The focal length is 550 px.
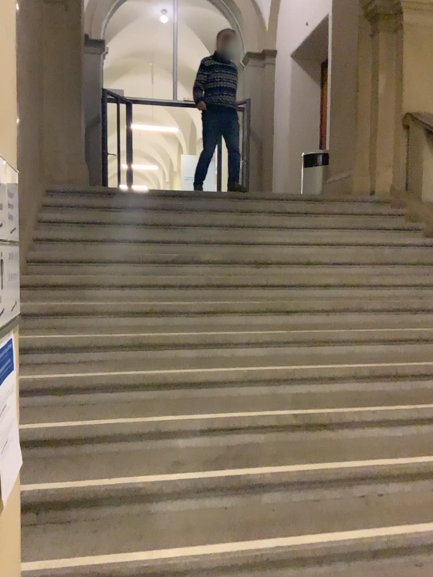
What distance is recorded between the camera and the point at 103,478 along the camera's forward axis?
2.34 metres

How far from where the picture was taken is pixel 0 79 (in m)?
1.22

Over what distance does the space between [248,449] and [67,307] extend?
154 centimetres

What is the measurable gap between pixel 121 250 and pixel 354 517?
8.45ft

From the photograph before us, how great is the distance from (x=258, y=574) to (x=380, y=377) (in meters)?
1.44

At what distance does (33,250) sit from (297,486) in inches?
101

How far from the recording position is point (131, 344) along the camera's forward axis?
10.7 ft

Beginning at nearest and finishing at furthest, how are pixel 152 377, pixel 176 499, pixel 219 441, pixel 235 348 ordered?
pixel 176 499 < pixel 219 441 < pixel 152 377 < pixel 235 348

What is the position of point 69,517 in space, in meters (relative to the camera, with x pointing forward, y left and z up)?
(2.25, 0.59, -0.93)

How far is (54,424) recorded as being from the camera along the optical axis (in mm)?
2602

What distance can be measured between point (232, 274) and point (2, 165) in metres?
2.84

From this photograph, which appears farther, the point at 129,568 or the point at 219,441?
the point at 219,441

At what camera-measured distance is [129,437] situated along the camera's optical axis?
262 centimetres

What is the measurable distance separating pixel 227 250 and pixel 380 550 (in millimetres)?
2616

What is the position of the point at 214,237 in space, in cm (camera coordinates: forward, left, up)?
(457, 1, 42)

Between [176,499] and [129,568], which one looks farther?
[176,499]

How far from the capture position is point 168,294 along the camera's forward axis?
372 centimetres

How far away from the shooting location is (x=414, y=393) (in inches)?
121

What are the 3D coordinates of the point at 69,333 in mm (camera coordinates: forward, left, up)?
(3282, 871, -267)

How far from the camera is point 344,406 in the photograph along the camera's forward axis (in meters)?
2.95

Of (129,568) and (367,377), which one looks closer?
(129,568)

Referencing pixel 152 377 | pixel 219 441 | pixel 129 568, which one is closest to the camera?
pixel 129 568

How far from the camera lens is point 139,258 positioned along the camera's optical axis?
161 inches
